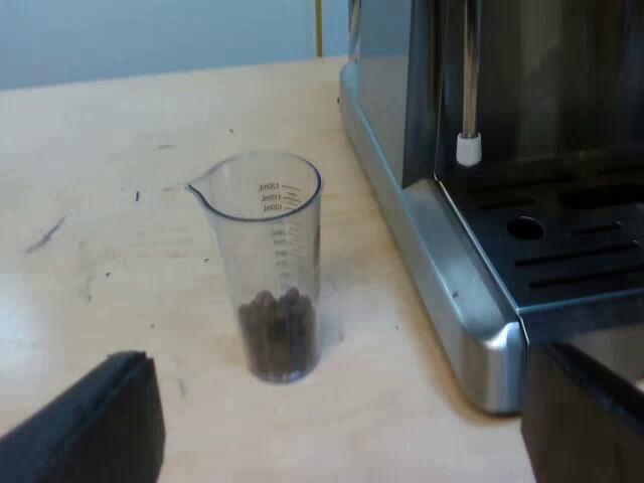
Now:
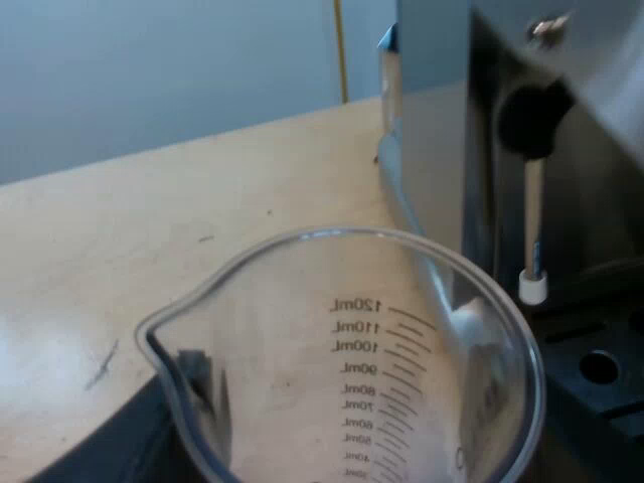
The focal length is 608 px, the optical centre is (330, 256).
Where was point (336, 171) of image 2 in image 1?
[301, 106]
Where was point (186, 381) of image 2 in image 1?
on the gripper
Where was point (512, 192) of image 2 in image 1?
[457, 43]
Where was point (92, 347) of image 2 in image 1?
[37, 221]
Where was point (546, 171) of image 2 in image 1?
[489, 28]
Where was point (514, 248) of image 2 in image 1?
[456, 112]
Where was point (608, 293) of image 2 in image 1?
[541, 179]
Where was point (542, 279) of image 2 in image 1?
[477, 138]
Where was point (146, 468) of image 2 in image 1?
on the gripper
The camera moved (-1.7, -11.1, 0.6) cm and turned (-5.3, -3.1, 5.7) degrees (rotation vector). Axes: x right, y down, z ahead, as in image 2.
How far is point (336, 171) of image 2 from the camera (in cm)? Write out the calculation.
Match in image 1: (301, 106)
Lens distortion: small
Corrected for the turn = (301, 106) rotated by (5.3, 3.1, -5.7) degrees = (316, 47)
Disparity in y = 47 - 171 = -124 px
Pixels from centre = 47 - 256 = -209 px
Depth = (focal length * move down - pixels from centre * move ahead) / disparity = (608 * (-11.1) - (-209) * 0.6) / (-124) = (-6748.8 - (-125.4)) / (-124) = -6623.4 / (-124) = 53.4 cm
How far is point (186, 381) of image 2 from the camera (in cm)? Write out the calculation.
Match in image 1: it moves with the camera, so can't triangulate
Depth ~ 9.9 cm
